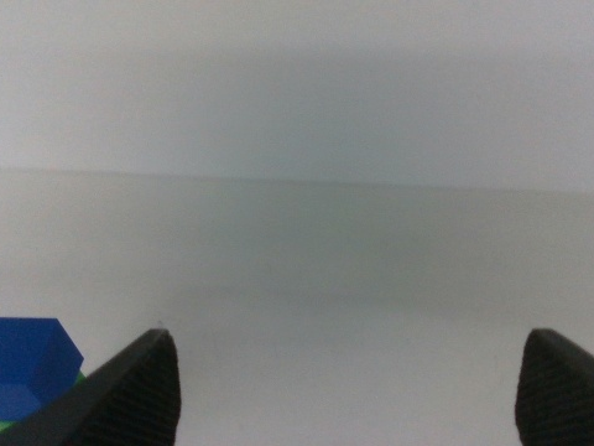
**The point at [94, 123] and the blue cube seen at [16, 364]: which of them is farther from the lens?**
the point at [94, 123]

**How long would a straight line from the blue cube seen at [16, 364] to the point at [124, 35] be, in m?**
around 0.376 metres

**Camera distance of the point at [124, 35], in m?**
around 0.595 metres

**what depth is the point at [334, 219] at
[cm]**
around 64.5 centimetres

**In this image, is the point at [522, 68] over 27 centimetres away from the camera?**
yes

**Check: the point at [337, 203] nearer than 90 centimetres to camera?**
yes

